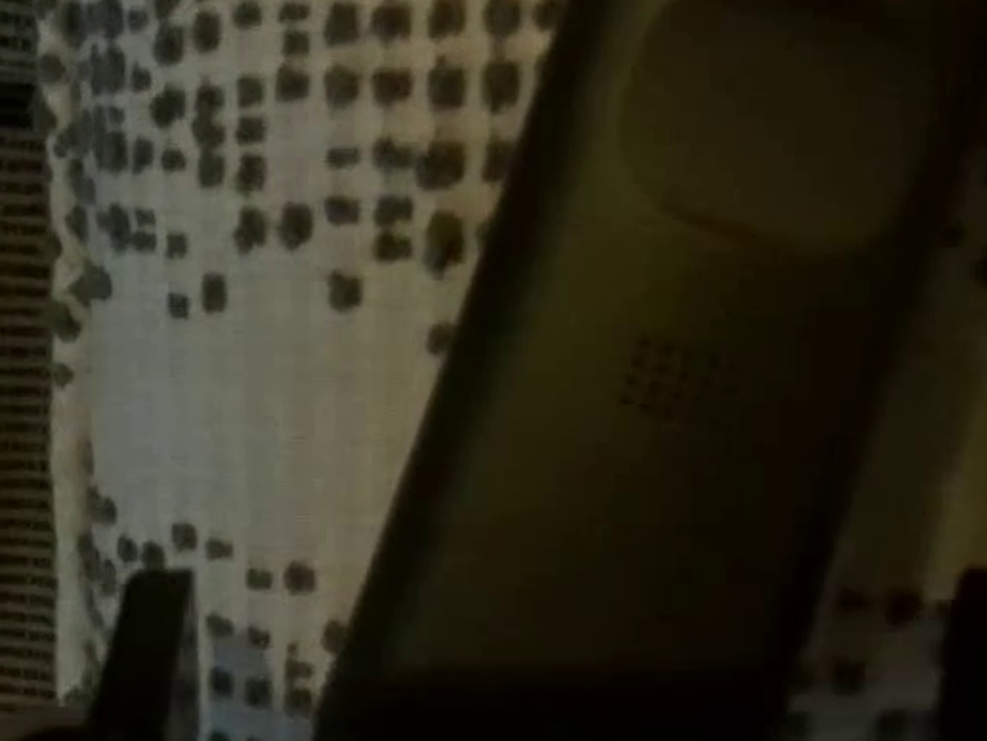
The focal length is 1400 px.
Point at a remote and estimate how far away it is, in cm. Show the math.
Position in the image: (709, 316)
Opposite edges: (502, 194), (902, 333)
Size in pixels = √((902 − 502)² + (333 − 194)²) = 423 px
Actual size ≈ 4.5 cm
Distance from the camera = focal length × actual size ÷ size in pixels = 1400 × 4.5 ÷ 423 = 14.9 cm
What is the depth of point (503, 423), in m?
0.153
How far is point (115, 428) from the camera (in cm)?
21.0
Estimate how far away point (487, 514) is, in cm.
15.3
